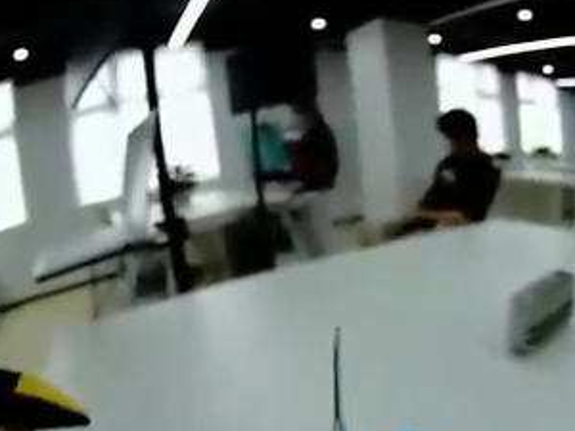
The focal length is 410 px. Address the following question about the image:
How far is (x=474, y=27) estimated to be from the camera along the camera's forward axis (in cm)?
410.3

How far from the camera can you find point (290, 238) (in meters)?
2.424

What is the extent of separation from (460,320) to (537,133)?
5.789 m

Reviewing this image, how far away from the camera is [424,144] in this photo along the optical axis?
3.900 metres

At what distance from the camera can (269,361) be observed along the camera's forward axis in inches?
17.53

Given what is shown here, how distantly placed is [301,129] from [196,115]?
1966 millimetres

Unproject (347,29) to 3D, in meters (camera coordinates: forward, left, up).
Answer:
(4.087, -0.591, 2.059)

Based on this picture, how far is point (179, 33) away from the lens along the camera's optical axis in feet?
12.114

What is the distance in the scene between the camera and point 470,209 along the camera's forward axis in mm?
1947

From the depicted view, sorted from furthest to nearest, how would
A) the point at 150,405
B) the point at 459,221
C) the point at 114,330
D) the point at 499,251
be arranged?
the point at 459,221, the point at 499,251, the point at 114,330, the point at 150,405

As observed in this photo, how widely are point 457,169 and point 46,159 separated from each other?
370.8 centimetres

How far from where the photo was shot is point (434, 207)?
2.076m

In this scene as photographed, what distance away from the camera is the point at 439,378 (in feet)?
1.171

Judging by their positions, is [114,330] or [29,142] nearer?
[114,330]

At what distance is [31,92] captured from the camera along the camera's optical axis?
11.442 feet

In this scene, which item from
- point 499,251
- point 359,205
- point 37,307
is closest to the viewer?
point 499,251

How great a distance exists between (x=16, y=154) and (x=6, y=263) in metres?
1.100

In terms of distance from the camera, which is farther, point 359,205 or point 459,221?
point 359,205

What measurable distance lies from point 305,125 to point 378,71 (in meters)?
1.637

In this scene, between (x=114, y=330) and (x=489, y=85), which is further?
(x=489, y=85)

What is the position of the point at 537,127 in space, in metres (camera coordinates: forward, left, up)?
(5.000, -3.523, 1.439)

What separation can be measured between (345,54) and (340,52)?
7.1 cm

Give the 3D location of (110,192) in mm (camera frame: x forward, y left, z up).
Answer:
(3860, 1797, 290)
